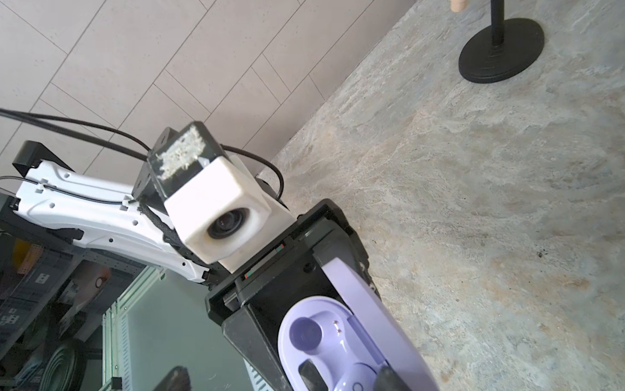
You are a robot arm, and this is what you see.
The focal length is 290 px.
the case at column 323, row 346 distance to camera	12.9 centimetres
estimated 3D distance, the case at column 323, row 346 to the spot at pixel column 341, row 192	47.0 centimetres
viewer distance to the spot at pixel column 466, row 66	57.0 centimetres
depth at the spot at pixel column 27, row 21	44.5 centimetres
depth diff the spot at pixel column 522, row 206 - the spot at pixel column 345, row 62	-36.3 centimetres
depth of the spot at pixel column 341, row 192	59.1 centimetres
